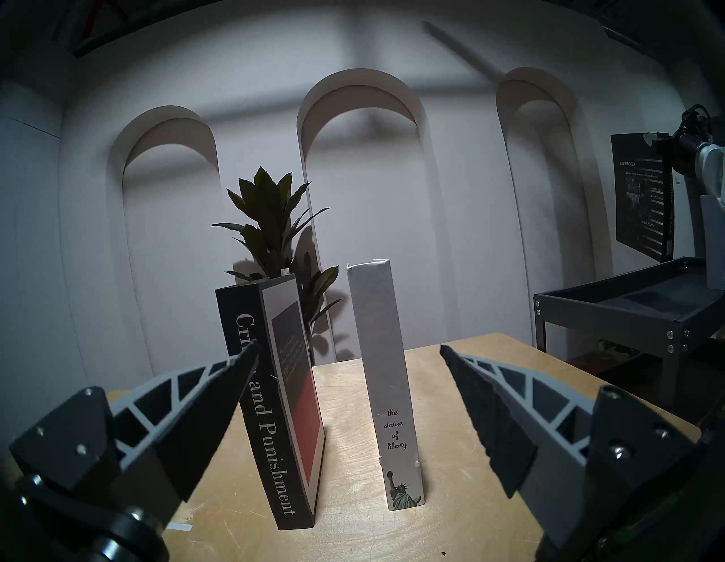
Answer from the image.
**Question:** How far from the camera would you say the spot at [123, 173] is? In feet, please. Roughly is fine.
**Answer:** 5

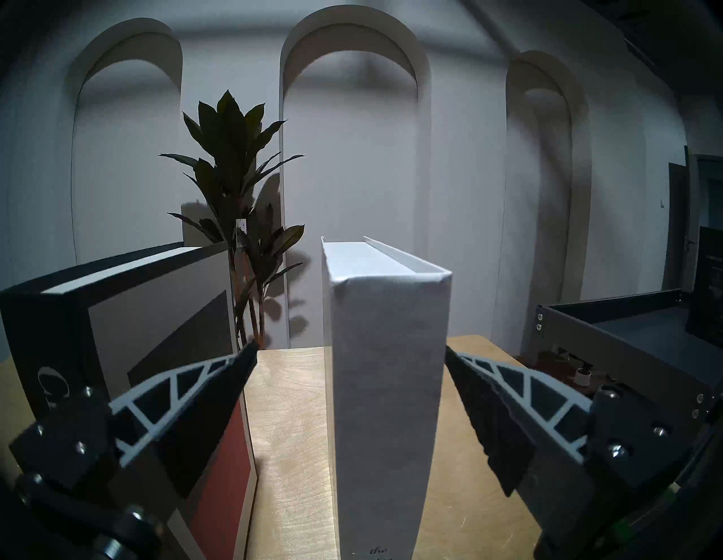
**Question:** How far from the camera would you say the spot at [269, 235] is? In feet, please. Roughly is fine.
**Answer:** 4

